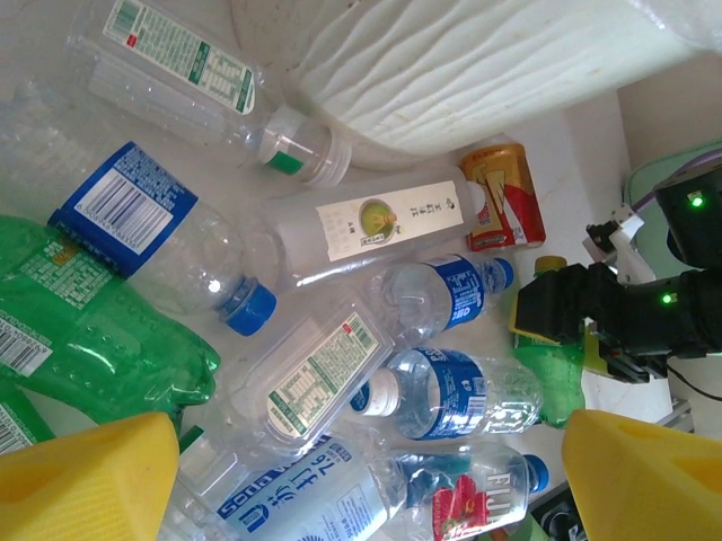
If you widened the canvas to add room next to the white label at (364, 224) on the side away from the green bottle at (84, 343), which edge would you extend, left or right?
Right
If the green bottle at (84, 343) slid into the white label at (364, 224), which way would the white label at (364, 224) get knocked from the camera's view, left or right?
Right
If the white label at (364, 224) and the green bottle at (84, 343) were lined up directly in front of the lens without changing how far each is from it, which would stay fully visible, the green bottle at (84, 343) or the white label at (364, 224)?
The green bottle
